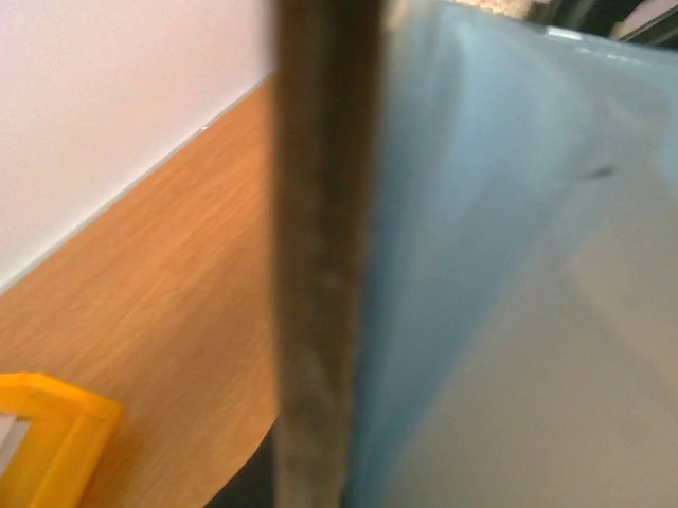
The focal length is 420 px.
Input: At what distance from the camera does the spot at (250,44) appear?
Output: Approximately 72.0 centimeters.
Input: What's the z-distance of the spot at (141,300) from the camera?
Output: Approximately 44.7 centimeters.
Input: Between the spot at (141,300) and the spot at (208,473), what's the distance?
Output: Approximately 20.6 centimeters.
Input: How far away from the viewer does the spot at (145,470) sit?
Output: Approximately 33.1 centimeters.
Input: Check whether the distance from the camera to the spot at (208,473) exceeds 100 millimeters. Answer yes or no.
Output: Yes.
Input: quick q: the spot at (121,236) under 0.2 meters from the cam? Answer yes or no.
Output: No.
